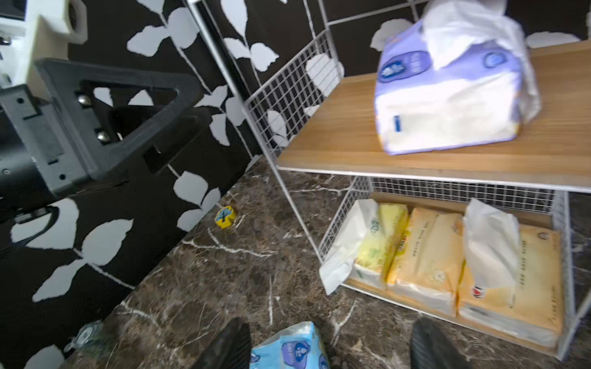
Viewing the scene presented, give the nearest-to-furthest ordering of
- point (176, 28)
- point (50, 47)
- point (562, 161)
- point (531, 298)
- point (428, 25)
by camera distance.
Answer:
point (562, 161) → point (428, 25) → point (50, 47) → point (531, 298) → point (176, 28)

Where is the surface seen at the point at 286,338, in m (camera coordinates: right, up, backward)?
(-0.010, -0.195, -0.381)

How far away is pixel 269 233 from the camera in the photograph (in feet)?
1.992

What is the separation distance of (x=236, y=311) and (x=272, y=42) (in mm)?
526

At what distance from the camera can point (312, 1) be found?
0.487 meters

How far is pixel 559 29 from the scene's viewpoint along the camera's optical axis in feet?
0.986

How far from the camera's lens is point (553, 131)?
17.7cm

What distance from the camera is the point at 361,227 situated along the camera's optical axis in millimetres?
406

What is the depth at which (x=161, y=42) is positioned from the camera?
0.649 meters

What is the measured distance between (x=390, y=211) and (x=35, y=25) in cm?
41.7

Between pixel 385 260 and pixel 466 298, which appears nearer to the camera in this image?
pixel 466 298

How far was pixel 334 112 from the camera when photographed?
341 mm

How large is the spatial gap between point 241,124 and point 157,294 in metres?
0.457

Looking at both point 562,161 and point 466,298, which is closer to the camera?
point 562,161

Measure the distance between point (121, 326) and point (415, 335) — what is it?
0.678m

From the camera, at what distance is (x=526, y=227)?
0.319 metres

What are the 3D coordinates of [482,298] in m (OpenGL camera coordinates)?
(0.216, -0.122, -0.294)

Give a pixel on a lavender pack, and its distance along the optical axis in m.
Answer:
(450, 91), 0.173 m
